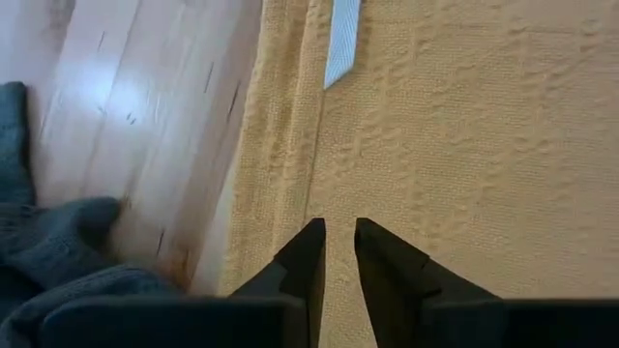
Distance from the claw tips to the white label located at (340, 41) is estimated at 0.10 m.
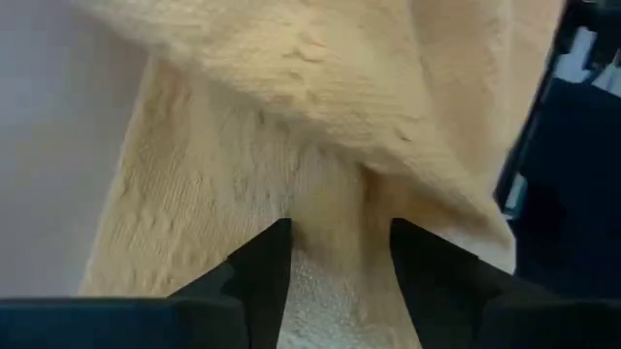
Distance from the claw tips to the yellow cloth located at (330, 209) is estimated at 0.01 m.
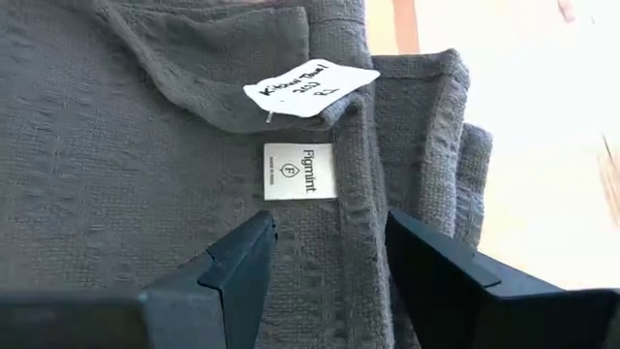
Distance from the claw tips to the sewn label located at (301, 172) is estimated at 0.05 m.
